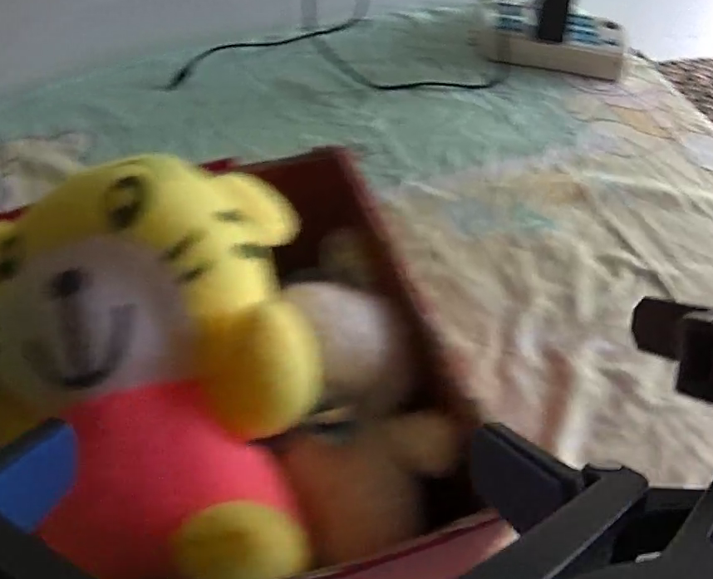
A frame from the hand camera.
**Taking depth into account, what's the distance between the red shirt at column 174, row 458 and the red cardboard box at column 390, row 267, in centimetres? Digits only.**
11.5

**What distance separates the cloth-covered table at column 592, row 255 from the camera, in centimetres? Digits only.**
42.4

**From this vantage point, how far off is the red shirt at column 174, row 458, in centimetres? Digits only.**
17.6

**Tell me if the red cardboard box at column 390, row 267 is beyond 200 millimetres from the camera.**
yes

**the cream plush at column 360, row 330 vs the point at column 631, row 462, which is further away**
point at column 631, row 462

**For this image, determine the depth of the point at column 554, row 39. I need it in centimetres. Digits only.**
55.8

